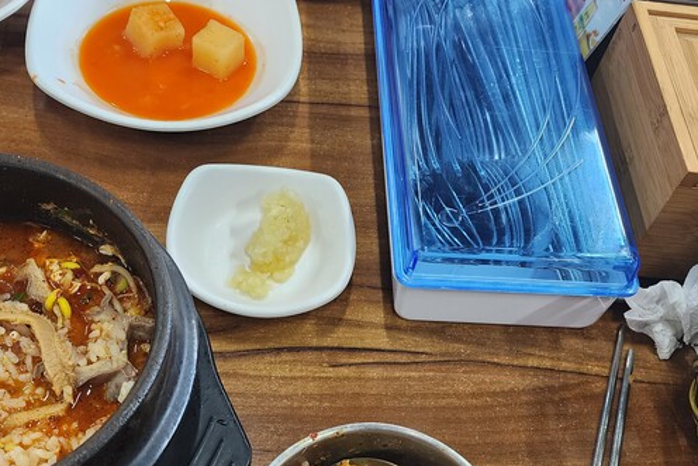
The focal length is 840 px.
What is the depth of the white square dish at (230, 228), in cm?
41.6
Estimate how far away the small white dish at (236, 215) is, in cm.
41.6
